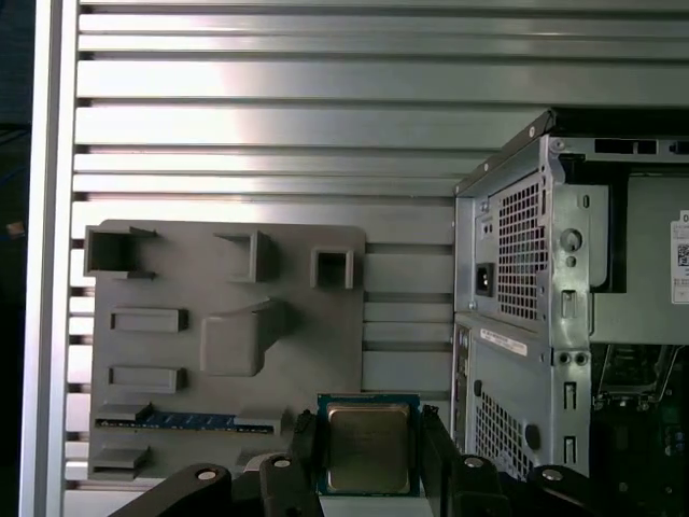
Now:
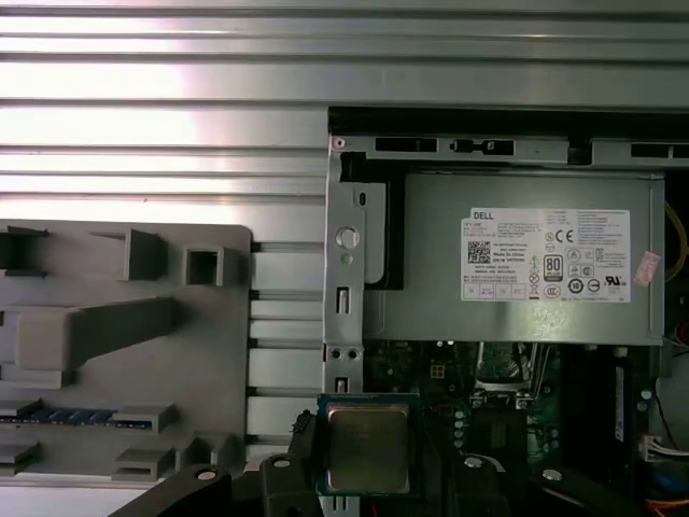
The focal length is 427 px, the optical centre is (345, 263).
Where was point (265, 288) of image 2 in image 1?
[378, 290]
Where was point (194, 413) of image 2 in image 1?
hidden
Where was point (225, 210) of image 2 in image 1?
[333, 211]
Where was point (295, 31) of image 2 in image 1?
[406, 30]
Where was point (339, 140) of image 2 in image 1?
[558, 141]
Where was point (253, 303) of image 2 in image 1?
[366, 305]
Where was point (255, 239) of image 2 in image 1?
[368, 240]
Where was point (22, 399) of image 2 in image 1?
[133, 403]
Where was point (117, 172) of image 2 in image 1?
[225, 172]
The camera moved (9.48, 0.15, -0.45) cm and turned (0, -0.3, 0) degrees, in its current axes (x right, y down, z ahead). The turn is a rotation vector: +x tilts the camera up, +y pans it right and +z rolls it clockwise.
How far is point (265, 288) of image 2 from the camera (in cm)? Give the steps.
Match in image 1: (378, 290)
Lens distortion: small
Corrected for the turn = (378, 290) rotated by (0, 0.3, 0) degrees = (380, 290)
Parallax in x = 380 - 265 = 115 px
Pixels from centre = 380 - 345 = 35 px
Depth = (focal length * move right - pixels from centre * move ahead) / parallax = (427 * 9.48 - 35 * (-0.45)) / 115 = (4047.96 - (-15.75)) / 115 = 4063.71 / 115 = 35.3 cm
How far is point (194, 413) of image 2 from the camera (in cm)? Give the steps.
Match in image 1: hidden, so can't triangulate
Estimated depth ~ 34.4 cm
